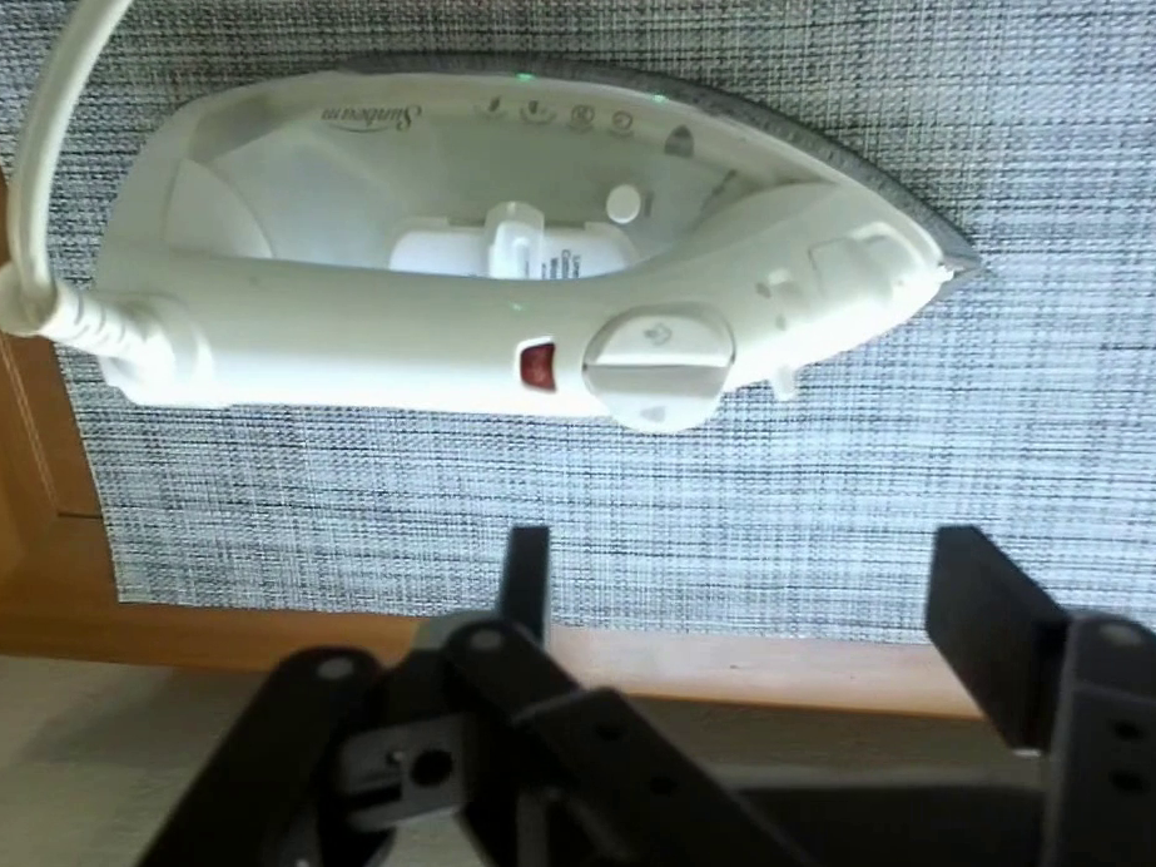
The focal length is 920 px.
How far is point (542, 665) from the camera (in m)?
0.12
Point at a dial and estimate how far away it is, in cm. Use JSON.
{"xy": [658, 370], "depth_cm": 20.3}
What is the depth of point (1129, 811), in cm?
8.2
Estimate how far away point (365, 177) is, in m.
0.27
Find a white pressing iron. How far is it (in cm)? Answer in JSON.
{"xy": [395, 331], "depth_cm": 20.9}
